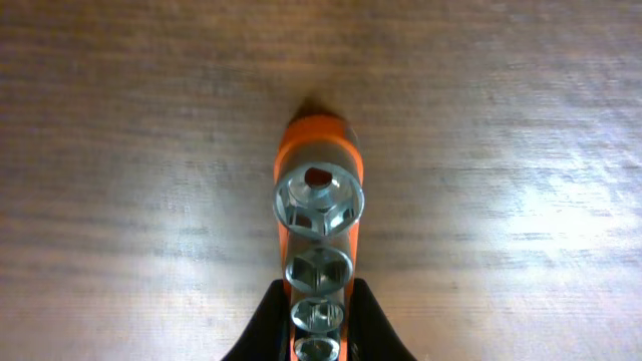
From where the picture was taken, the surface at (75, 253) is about 4 in away.
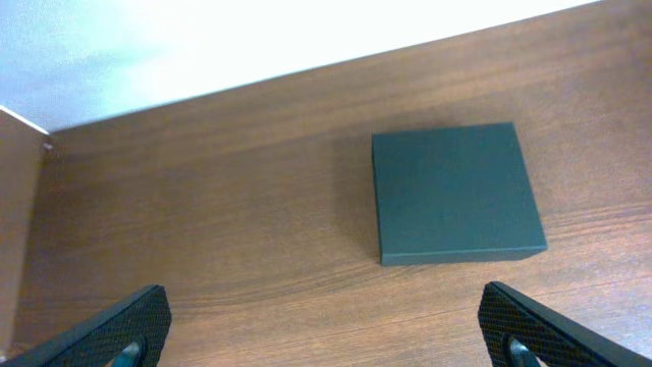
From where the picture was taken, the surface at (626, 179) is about 20 in away.
